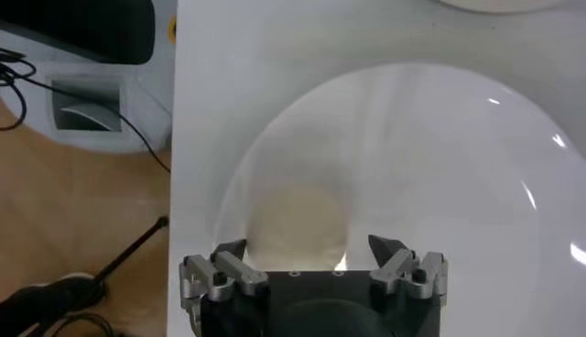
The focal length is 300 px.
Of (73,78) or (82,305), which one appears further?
(82,305)

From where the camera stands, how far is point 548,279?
0.253 metres

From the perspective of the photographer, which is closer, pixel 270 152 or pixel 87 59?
pixel 270 152

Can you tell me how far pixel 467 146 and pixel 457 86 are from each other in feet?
0.164

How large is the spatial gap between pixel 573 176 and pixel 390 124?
0.153m

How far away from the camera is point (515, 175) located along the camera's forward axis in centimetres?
24.7

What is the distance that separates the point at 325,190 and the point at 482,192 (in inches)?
5.20

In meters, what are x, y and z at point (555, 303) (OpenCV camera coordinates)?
(0.221, 0.110, 0.254)

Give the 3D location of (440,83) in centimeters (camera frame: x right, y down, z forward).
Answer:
(11.2, -6.9, 23.1)

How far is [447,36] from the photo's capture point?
25.4 cm

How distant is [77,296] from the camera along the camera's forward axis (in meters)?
0.895

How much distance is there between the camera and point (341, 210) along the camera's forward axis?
0.816 ft

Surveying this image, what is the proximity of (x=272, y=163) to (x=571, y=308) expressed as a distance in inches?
11.08

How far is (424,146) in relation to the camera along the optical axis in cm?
24.5

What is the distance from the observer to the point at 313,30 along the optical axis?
252 millimetres

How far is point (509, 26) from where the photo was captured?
0.837 feet

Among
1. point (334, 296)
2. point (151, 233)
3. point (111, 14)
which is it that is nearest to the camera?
point (334, 296)
